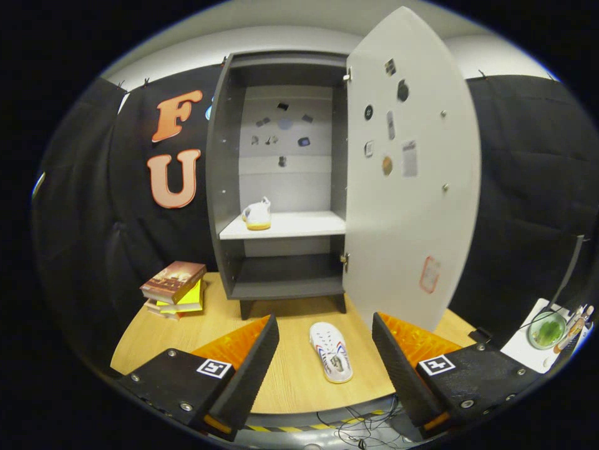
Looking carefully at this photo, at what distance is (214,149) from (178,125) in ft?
1.948

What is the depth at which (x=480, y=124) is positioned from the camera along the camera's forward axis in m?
0.604

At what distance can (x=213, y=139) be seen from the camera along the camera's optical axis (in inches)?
16.39

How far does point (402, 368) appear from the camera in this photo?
0.071 meters

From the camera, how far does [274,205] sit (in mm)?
763

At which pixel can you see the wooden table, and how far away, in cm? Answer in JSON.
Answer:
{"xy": [296, 381], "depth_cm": 33.8}

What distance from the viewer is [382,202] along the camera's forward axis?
316mm

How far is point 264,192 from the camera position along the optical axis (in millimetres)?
747

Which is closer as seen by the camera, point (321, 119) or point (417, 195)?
point (417, 195)

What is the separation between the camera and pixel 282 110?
66.9 cm

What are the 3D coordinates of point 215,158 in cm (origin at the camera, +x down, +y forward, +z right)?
(-18.9, 45.6, -21.3)

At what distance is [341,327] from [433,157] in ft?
1.822

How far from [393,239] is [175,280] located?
726mm

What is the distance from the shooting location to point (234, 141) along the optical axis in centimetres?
62.0

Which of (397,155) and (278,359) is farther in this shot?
(278,359)

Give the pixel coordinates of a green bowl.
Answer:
(546, 329)

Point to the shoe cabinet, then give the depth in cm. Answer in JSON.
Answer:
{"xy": [284, 181], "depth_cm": 74.0}

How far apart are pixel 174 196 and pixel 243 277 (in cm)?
56.9

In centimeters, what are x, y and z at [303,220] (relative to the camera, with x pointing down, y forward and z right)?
(-1.4, 60.7, 1.1)

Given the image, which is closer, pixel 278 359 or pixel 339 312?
pixel 278 359
